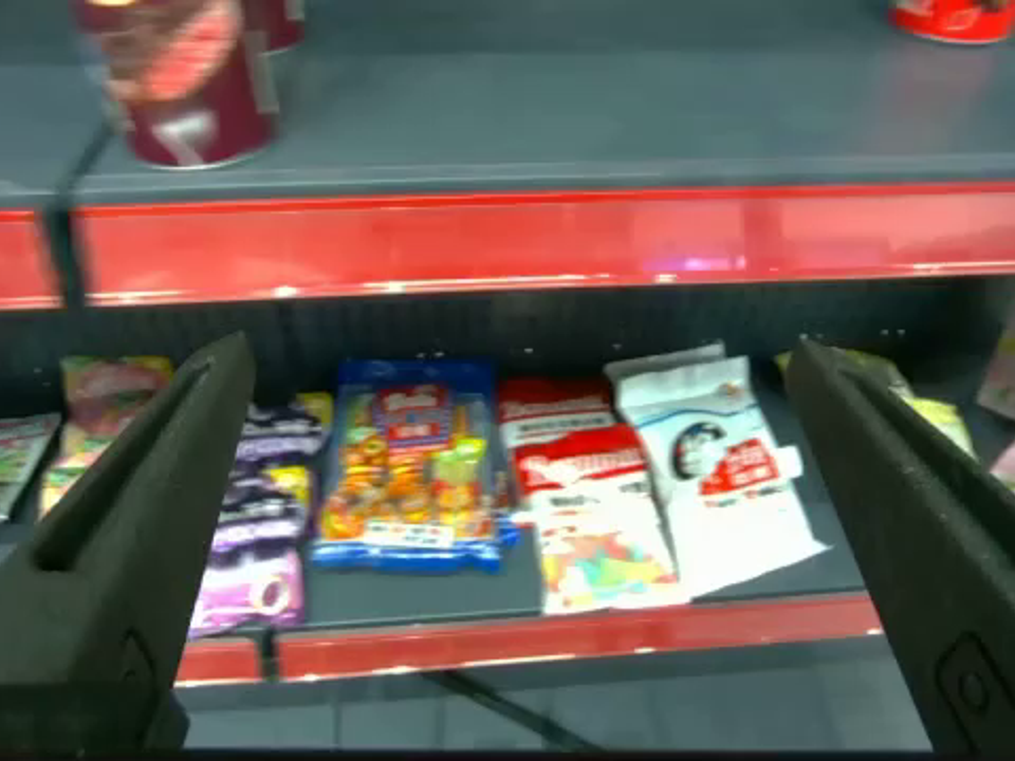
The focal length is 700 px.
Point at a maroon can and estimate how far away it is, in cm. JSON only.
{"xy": [185, 72], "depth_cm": 27.1}
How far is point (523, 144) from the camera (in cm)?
31.1
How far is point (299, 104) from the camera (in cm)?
33.8
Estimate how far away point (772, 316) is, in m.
0.766
